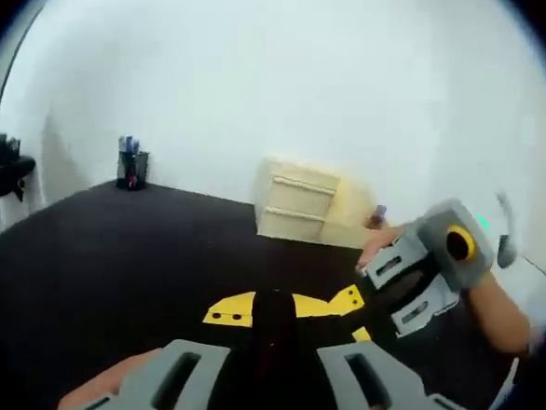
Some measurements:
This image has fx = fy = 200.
Input: quick q: pixel [112, 146] farther from cam than the black table at [109, 261]? Write 1 for yes and 0 for no.
Output: 1
Input: Of the two, pixel [161, 307] and pixel [115, 224], which one is farther back?
Output: Looks like pixel [115, 224].
Input: What's the extra depth of pixel [315, 132] beyond pixel [351, 258]? Measure in cm.
Output: About 17.1 centimetres further away.
Input: Depth-wise, how much farther is pixel [259, 87] than pixel [158, 268]? Measure in cm.
Output: Pixel [259, 87] is 28.1 centimetres farther back.
Input: How far is pixel [315, 132] away from the black table at [109, 261]? Measure in cm.
Output: Roughly 57.7 centimetres.
